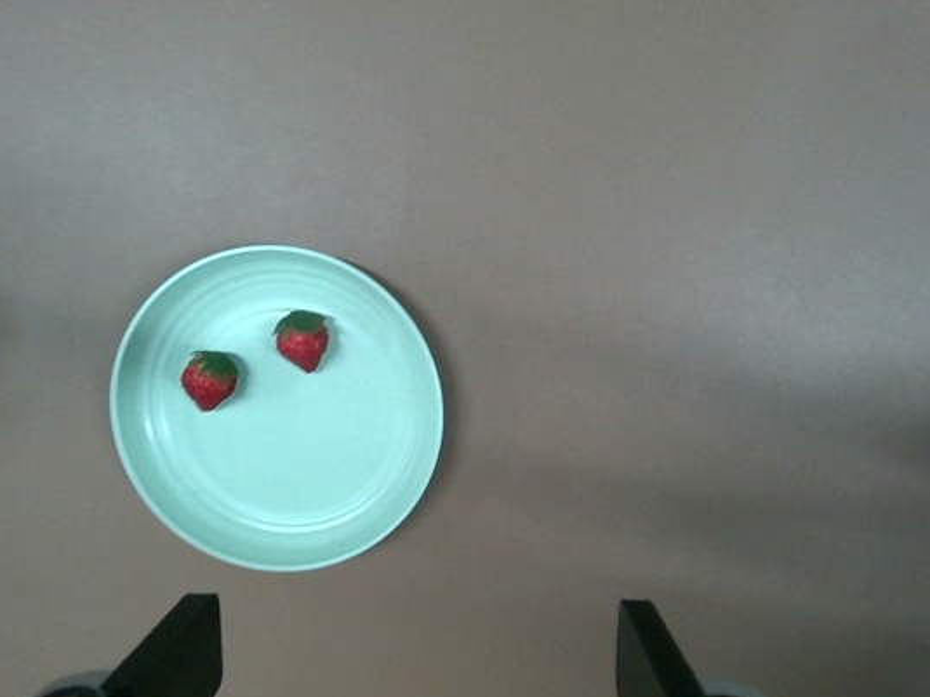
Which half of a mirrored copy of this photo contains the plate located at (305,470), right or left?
right
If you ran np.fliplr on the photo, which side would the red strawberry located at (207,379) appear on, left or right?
right
